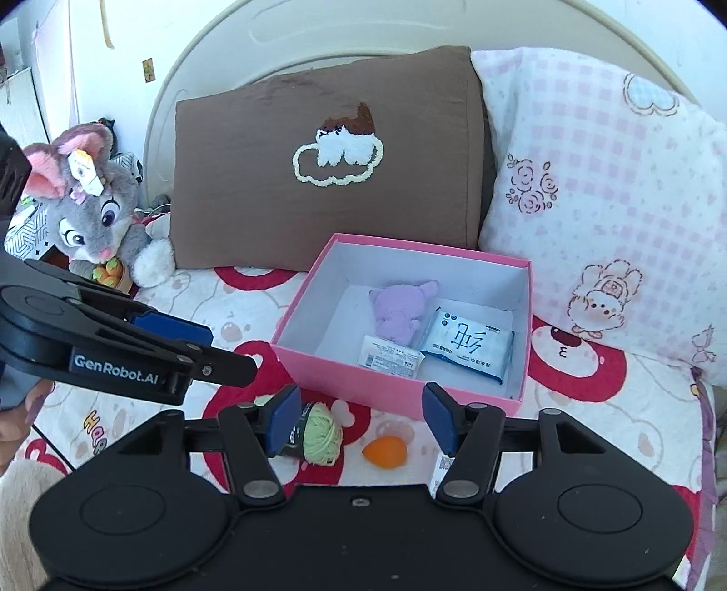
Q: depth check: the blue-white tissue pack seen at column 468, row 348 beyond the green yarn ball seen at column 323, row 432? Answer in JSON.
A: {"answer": true}
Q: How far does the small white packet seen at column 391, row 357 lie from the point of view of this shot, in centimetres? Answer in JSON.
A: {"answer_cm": 43.8}
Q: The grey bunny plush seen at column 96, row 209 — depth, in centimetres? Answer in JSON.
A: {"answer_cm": 45.0}
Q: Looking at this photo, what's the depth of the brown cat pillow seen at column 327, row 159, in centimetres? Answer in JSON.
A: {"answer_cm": 45.0}
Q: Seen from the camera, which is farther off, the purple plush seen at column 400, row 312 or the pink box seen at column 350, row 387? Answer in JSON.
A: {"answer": "purple plush"}
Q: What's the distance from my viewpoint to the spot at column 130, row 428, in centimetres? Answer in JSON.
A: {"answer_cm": 43.1}
